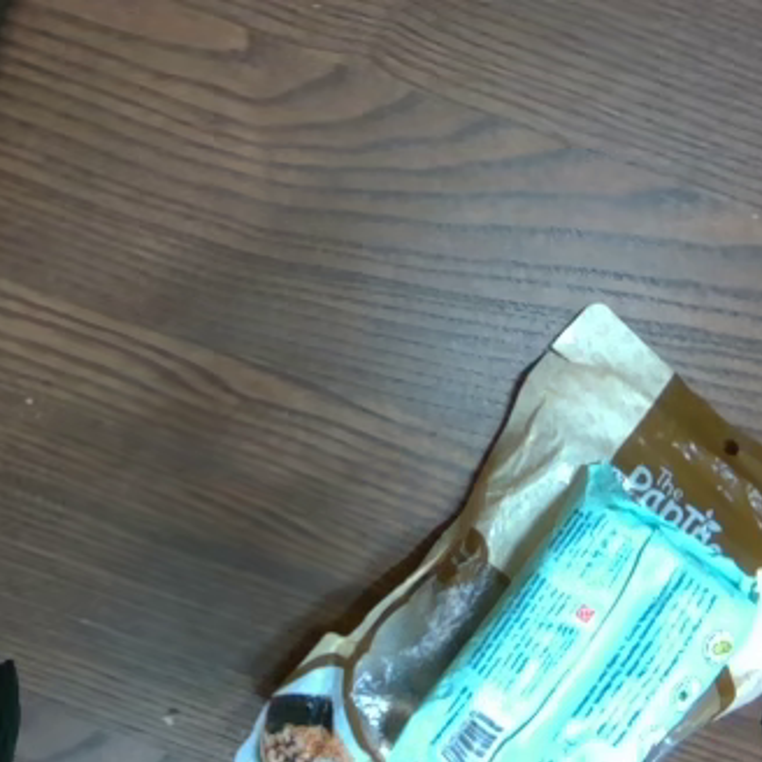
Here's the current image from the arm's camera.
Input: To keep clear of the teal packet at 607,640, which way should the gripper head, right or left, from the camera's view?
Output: left
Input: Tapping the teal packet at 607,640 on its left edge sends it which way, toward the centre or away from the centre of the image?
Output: away from the centre
